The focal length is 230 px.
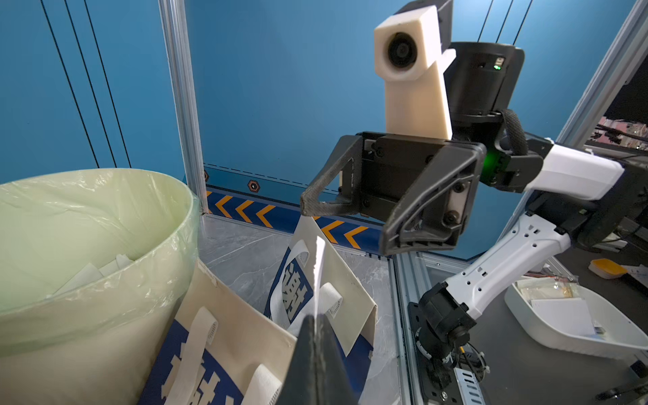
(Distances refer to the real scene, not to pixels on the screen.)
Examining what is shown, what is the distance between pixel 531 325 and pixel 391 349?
0.353m

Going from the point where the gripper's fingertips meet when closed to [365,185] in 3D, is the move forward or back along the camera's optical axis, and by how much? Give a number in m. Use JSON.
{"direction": "forward", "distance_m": 0.114}

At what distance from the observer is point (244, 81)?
0.650 metres

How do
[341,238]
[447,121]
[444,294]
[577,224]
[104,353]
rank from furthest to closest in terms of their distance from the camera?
1. [341,238]
2. [444,294]
3. [577,224]
4. [104,353]
5. [447,121]

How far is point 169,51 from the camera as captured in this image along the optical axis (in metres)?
0.634

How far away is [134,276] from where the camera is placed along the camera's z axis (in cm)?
21.4

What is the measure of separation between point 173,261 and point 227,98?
0.566m

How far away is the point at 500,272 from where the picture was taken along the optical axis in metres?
0.387

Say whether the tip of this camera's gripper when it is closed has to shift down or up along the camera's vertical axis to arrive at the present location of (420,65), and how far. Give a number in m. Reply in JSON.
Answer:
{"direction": "up", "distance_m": 0.127}

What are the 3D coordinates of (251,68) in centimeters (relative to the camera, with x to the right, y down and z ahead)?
(-18.3, -34.0, 63.1)

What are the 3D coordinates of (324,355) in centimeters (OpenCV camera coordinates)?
(0.2, 4.7, 7.2)

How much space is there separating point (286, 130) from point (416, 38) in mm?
583

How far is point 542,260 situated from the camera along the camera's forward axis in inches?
14.60

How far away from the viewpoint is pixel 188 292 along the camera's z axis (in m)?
0.271

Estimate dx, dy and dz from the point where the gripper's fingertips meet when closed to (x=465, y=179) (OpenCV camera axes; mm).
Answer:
(91, -61, 43)

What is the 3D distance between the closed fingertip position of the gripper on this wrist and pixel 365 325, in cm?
20.7

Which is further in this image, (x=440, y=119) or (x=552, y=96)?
(x=552, y=96)

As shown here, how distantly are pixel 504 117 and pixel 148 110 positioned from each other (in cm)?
76.6

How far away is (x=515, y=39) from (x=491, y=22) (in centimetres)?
6.4

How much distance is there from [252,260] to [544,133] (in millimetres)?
801

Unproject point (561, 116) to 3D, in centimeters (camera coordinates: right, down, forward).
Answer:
(56.7, -17.8, 52.5)

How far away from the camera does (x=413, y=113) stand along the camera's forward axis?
0.166 metres

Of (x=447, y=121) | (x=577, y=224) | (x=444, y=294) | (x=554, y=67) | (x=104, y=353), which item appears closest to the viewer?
(x=447, y=121)

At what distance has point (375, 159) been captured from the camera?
0.191 metres

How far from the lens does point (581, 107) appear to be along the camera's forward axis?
1.656 ft

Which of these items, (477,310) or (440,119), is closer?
(440,119)
